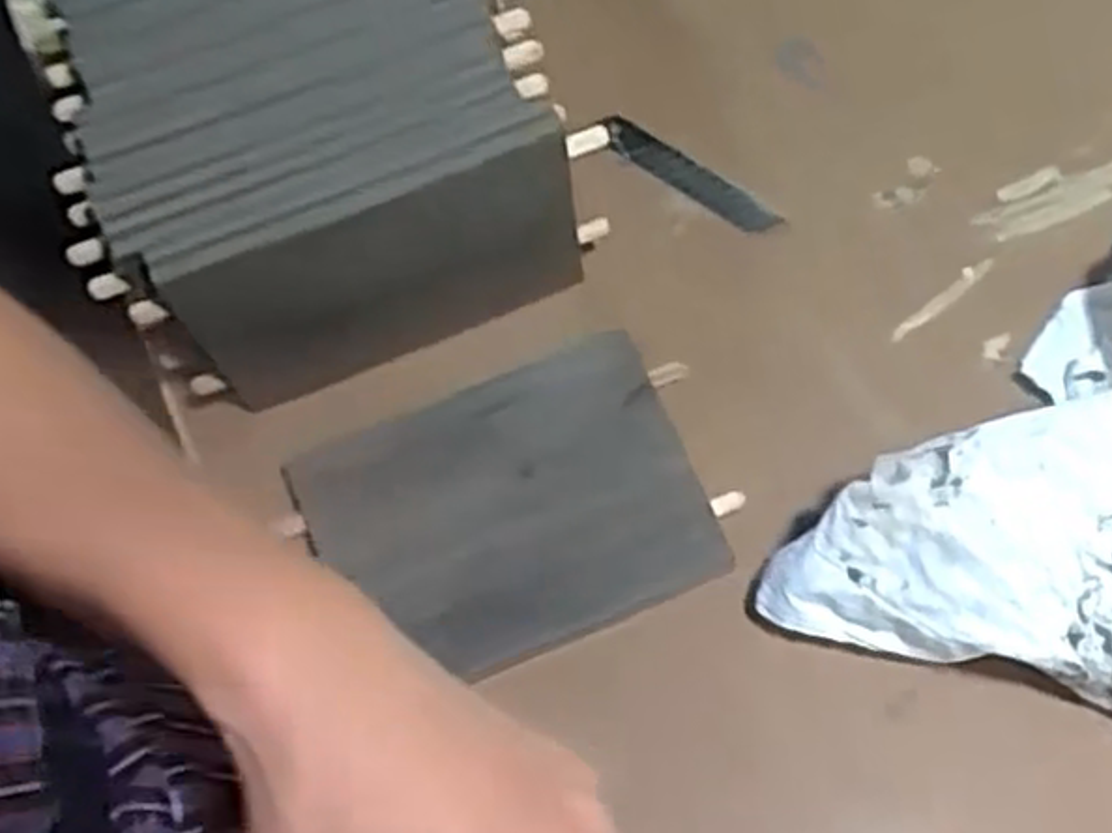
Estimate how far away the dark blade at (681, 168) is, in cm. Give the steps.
Edge pixels: (602, 123), (775, 228)
Physical span ≈ 9.3 cm
Apparent span = √((775 − 602)² + (228 − 123)²) = 202 px
Focal length ≈ 1270 px
Depth = focal length × physical span / apparent span = 1270 × 9.3 / 202 = 58.5 cm
